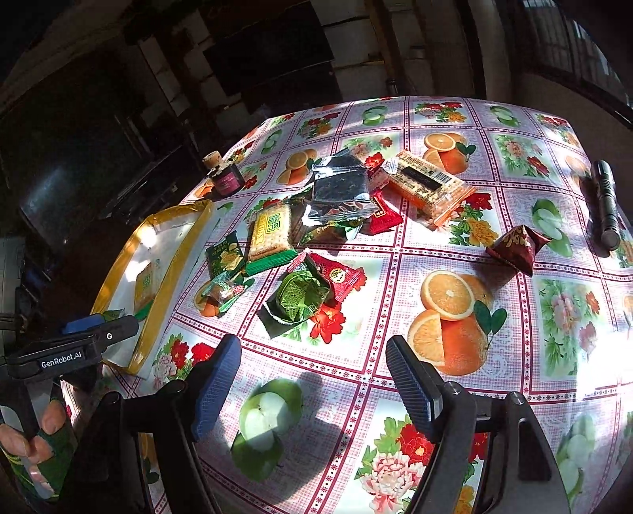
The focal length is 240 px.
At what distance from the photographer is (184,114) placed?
216.0 cm

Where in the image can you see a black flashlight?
(605, 202)

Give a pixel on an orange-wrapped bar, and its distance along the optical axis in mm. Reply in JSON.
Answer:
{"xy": [429, 186], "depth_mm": 235}

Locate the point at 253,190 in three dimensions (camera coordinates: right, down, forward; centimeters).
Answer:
(-10.8, -15.2, 41.9)

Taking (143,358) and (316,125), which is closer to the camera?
(143,358)

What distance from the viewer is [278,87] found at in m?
1.94

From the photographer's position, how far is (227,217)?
15.09 inches

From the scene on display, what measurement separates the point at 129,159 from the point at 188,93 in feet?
3.90

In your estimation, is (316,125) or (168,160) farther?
(168,160)

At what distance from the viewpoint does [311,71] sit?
5.682ft

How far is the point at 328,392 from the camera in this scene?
6.42 inches

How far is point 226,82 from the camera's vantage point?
1.93 m

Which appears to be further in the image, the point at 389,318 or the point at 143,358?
the point at 143,358

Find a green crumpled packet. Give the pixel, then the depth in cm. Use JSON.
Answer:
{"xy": [301, 297], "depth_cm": 20.1}

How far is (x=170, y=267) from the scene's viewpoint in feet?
0.90

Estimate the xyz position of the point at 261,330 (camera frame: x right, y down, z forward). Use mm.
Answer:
(-47, 53, 216)

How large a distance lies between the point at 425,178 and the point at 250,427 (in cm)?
30.4

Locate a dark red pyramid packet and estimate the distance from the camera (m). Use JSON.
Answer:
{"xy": [516, 247], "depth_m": 0.148}

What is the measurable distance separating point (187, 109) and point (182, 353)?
3136 mm

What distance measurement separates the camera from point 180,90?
6.604ft

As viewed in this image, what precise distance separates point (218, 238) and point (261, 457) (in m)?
0.30
